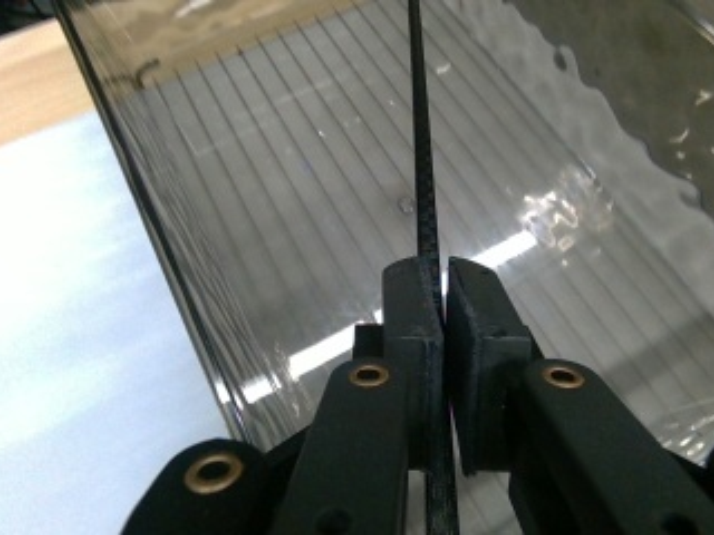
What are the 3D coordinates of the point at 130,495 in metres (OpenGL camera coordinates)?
(-0.073, -0.074, -0.161)

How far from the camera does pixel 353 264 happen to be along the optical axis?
186 mm

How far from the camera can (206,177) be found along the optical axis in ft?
0.678

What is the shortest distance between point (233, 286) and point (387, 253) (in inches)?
2.35

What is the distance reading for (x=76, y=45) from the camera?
5.41 inches

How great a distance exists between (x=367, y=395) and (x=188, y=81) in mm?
208

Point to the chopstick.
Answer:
(422,157)

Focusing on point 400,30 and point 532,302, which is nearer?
point 532,302

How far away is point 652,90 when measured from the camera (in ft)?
0.500

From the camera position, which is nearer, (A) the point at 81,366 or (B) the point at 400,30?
(A) the point at 81,366

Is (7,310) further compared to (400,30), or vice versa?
(400,30)

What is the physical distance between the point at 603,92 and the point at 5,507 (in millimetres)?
248

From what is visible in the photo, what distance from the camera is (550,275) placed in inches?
6.99

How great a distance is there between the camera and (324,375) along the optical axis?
0.559 feet

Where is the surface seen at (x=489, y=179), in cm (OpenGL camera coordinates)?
(5.5, 3.6, -19.6)

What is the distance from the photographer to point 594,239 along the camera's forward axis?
0.595 ft

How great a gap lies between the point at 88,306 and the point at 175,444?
0.210 ft

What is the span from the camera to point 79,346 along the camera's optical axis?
18.2 cm
